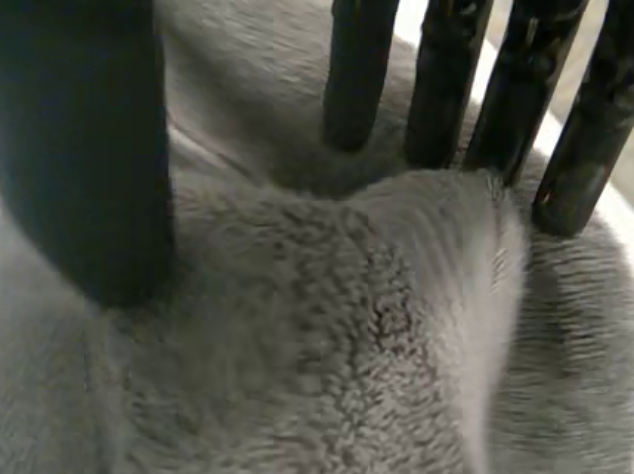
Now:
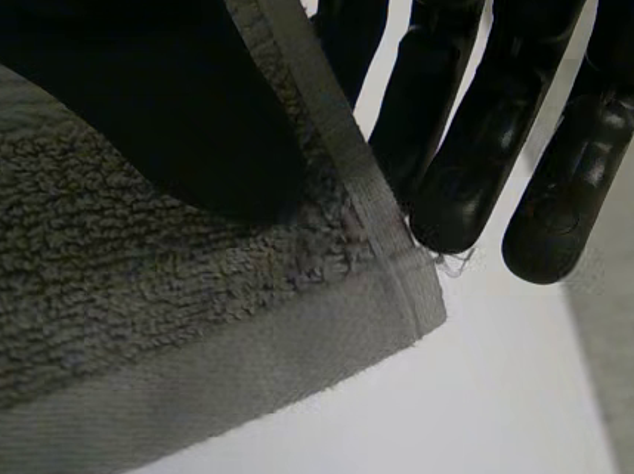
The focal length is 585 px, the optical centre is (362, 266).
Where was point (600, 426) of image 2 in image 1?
out of view
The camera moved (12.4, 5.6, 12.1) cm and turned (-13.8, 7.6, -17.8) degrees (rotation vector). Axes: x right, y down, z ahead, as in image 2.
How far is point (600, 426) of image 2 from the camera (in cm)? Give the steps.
Match in image 1: out of view, so can't triangulate
Depth by eye ~ 58.1 cm
